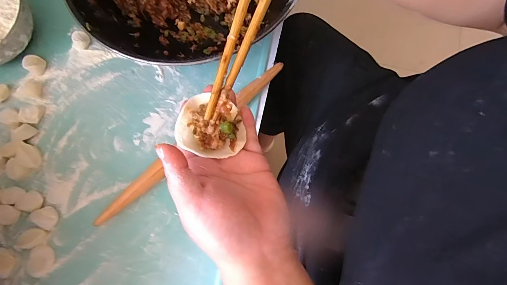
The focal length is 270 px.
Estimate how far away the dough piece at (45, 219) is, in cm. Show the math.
Endpoints: (28, 218), (58, 218)
Actual span: about 3.9 cm
Apparent span = 58 - 28 = 30 px
Depth = focal length * actual span / apparent span = 270 * 3.9 / 30 = 35.1 cm
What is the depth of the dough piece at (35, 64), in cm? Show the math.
Endpoints: (21, 65), (47, 65)
Actual span: about 3.7 cm
Apparent span = 47 - 21 = 26 px
Depth = focal length * actual span / apparent span = 270 * 3.7 / 26 = 38.4 cm
